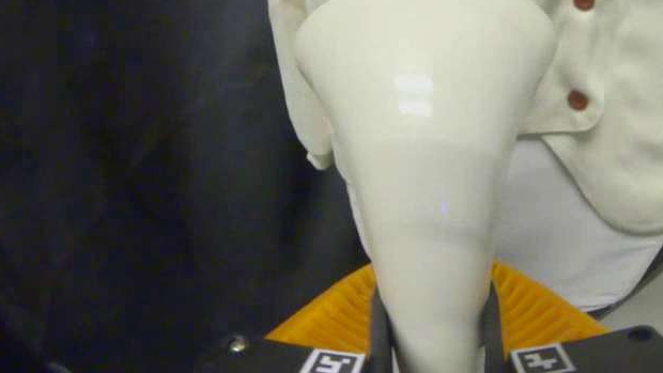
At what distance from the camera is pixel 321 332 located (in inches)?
3.96

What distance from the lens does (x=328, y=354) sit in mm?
83

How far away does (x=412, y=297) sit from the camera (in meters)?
0.107

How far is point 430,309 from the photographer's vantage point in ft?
0.343

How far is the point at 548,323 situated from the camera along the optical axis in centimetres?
8.3

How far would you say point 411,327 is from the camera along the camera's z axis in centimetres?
10.9

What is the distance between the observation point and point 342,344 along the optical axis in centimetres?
9.4
